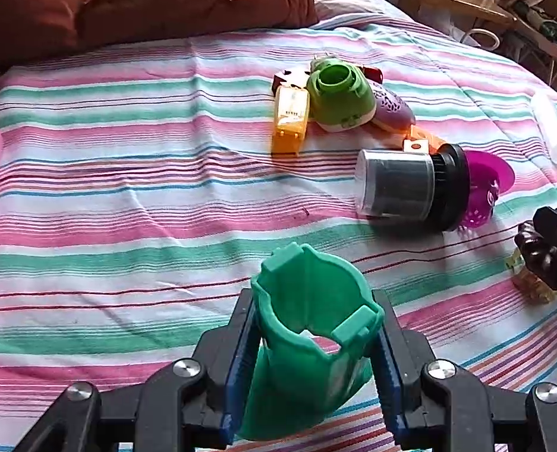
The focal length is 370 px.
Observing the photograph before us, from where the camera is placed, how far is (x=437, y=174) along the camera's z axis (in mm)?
203

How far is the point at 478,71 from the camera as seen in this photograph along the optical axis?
465mm

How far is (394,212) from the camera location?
216 millimetres

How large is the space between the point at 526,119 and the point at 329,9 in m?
0.342

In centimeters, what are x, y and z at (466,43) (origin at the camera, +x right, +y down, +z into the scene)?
(54.6, -53.3, 86.8)

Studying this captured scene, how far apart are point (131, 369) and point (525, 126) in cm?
47.5

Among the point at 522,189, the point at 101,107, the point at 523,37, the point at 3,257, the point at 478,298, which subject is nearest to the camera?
the point at 3,257

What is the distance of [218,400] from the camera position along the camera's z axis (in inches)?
2.83

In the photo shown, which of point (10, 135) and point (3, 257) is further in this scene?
point (10, 135)

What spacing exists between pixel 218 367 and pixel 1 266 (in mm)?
159

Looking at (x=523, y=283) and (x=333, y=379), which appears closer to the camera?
(x=333, y=379)

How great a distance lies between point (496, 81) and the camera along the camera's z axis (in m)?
0.458

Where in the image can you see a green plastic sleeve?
(308, 341)

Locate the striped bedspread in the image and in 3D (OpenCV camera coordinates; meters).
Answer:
[136,167], at (-0.094, -0.037, 0.226)

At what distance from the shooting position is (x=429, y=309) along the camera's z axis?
189 millimetres

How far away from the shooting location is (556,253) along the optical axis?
17.1 cm

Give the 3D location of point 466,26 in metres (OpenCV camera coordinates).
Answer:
(0.580, -0.624, 0.907)

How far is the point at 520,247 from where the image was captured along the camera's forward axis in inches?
7.75

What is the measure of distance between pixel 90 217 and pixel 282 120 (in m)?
0.141
